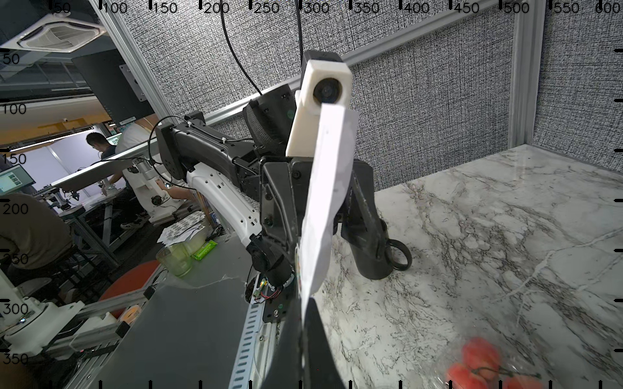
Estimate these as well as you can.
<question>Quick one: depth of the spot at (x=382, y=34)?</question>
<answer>It's roughly 625 mm from the lens.</answer>
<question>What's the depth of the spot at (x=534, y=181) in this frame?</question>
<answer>I'd estimate 540 mm.</answer>
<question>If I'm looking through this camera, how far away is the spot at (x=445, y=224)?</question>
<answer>It's roughly 531 mm from the lens.</answer>
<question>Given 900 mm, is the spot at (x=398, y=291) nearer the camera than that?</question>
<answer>Yes</answer>
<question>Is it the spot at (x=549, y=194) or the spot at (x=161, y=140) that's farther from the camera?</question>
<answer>The spot at (x=549, y=194) is more distant.</answer>
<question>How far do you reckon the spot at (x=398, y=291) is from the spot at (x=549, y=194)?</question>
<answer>The distance is about 411 mm.</answer>
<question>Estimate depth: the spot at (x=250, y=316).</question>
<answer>510 mm, roughly.</answer>
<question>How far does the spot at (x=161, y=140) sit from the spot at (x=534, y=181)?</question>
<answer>858 mm or so.</answer>
